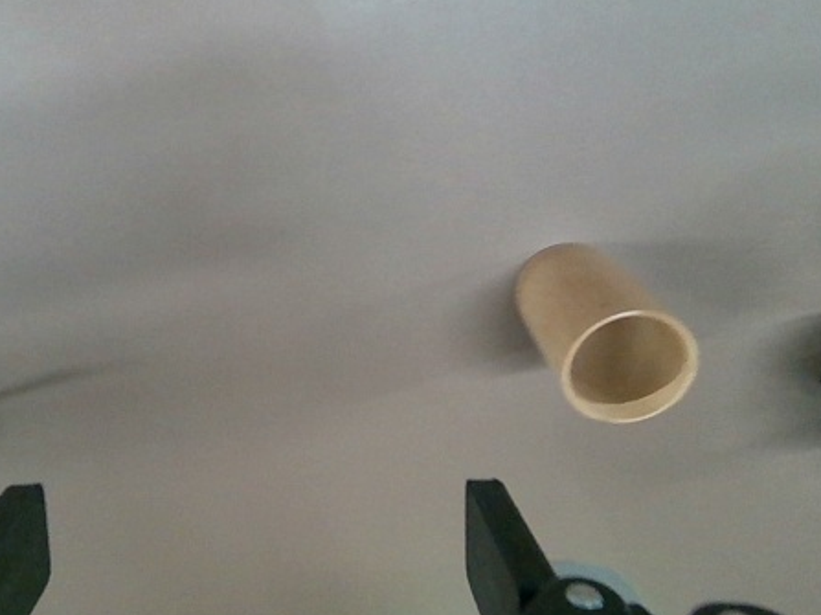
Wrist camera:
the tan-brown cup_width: 3.1 inches
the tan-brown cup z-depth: 19.9 inches
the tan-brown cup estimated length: 5.6 inches
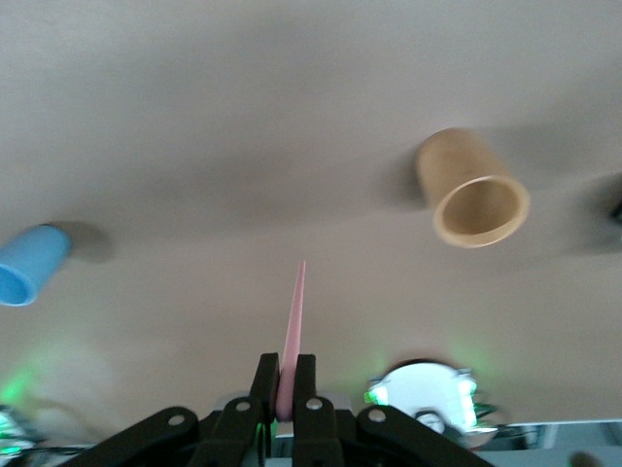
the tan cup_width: 3.2 inches
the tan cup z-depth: 16.3 inches
